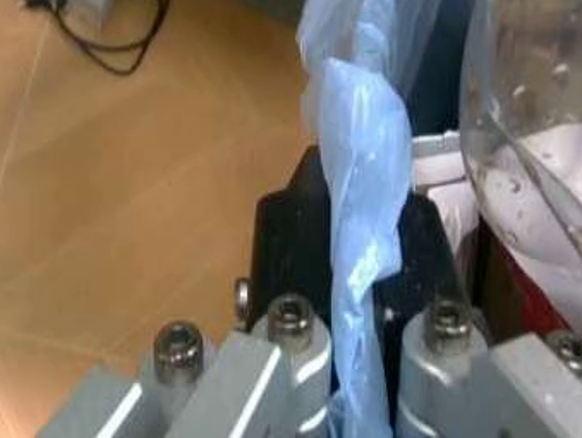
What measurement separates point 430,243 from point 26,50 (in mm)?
986

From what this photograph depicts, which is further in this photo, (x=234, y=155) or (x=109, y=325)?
(x=234, y=155)

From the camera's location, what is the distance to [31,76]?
93.0 centimetres

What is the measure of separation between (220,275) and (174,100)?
0.875 feet

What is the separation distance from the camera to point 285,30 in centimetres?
118.5

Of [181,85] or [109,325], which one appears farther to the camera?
[181,85]

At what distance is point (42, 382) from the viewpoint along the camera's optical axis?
2.597 feet

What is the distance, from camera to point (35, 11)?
3.182 feet

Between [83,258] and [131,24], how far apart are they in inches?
14.37

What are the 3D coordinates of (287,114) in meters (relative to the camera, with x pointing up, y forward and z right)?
(0.159, 1.113, -0.005)

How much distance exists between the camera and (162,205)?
94.8 cm

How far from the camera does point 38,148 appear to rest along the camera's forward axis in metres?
0.895

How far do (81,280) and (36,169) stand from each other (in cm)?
15.8

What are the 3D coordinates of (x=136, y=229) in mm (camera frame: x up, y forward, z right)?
(-12, 917, -253)

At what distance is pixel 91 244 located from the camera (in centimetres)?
87.9

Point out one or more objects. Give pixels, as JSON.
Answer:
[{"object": "crinkly light-blue bag", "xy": [373, 143]}]

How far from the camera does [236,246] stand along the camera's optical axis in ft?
3.195
